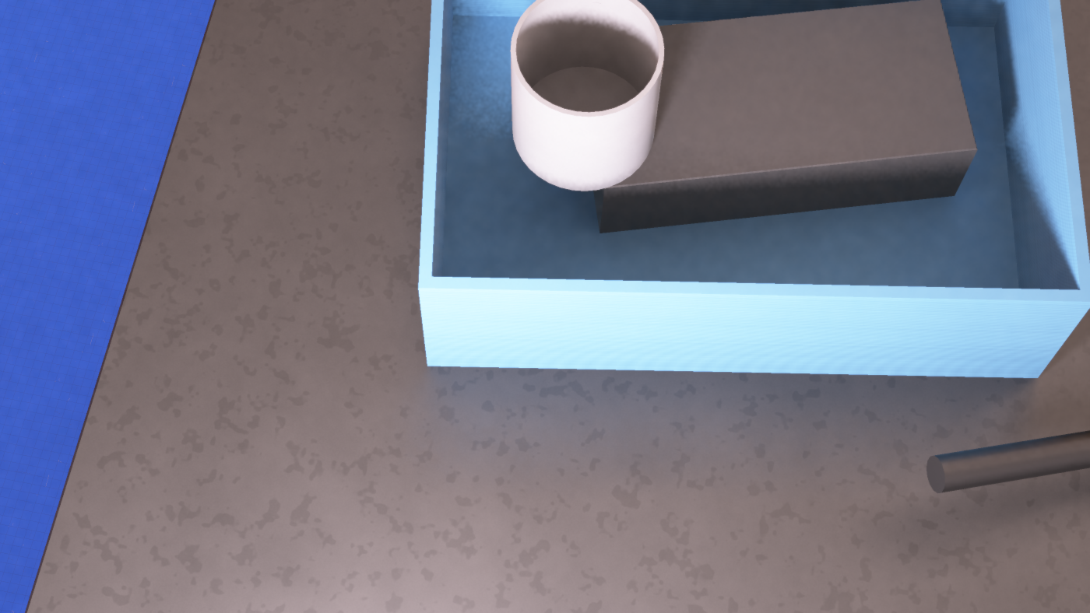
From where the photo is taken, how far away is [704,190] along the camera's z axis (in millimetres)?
1128

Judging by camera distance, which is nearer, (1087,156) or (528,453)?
(528,453)

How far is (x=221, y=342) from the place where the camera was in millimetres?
1136

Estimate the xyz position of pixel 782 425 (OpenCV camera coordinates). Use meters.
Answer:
(0.146, 0.073, 1.121)

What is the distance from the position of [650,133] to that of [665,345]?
0.127 meters

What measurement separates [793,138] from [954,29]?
0.185 m

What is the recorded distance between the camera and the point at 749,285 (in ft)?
3.366

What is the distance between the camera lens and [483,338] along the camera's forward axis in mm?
1090

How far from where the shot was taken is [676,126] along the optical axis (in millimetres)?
1125

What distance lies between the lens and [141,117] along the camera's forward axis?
2.251 m

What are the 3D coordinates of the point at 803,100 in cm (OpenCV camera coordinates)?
(16.1, -12.8, 113.3)

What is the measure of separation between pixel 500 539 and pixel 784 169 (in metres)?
0.283

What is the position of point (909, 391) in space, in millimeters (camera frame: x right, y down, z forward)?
(226, 53, 1131)

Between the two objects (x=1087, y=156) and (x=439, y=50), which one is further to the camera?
(x=1087, y=156)

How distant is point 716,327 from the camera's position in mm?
1069

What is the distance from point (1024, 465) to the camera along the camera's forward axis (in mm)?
1045

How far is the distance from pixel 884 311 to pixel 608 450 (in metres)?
0.190

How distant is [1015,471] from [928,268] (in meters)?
0.168

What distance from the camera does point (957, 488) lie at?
103.9cm

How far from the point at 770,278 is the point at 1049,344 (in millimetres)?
177

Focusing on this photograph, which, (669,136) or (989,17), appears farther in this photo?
(989,17)
